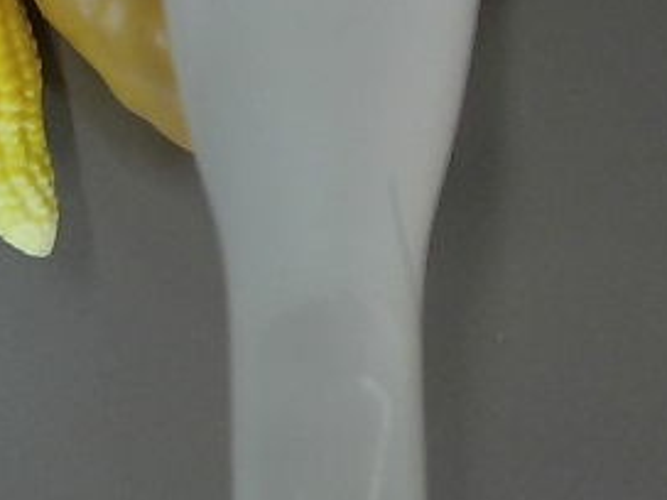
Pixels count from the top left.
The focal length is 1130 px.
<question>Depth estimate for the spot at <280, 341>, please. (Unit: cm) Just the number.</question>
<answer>13.7</answer>
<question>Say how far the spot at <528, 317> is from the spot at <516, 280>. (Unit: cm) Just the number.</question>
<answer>0.9</answer>
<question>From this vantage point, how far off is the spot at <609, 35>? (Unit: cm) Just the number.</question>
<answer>21.6</answer>
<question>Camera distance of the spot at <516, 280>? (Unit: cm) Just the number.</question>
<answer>24.2</answer>
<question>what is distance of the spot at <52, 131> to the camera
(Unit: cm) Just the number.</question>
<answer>27.6</answer>
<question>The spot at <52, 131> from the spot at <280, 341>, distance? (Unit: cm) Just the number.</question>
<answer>15.7</answer>
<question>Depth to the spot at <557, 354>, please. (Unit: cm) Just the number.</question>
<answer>24.5</answer>
